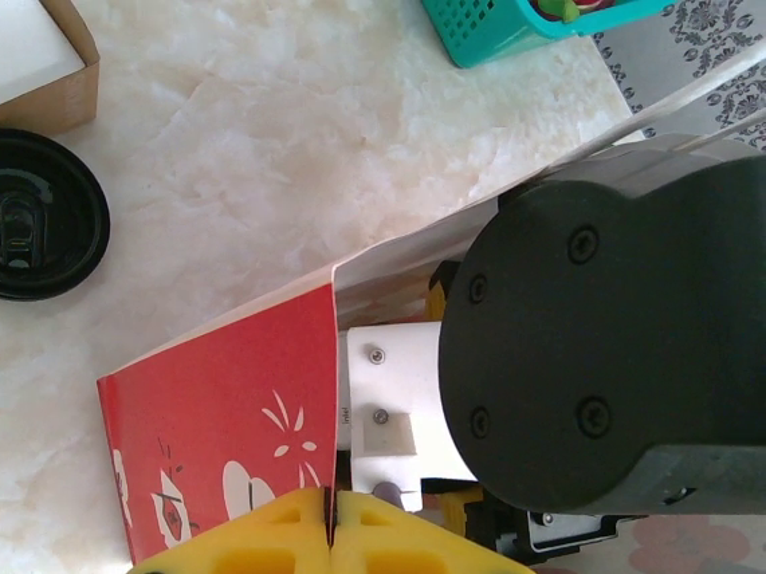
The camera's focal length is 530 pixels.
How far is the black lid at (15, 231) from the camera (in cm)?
28.2
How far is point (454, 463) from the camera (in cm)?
17.4
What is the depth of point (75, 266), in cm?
29.7
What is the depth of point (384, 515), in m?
0.08
